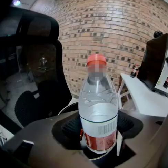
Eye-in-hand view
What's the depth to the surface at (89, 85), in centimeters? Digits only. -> 7.1
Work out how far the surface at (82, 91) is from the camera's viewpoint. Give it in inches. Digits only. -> 3.0
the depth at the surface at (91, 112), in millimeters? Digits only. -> 60
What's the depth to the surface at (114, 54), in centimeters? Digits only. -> 47.9
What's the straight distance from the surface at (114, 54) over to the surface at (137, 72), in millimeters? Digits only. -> 364
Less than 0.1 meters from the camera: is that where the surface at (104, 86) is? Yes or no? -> yes
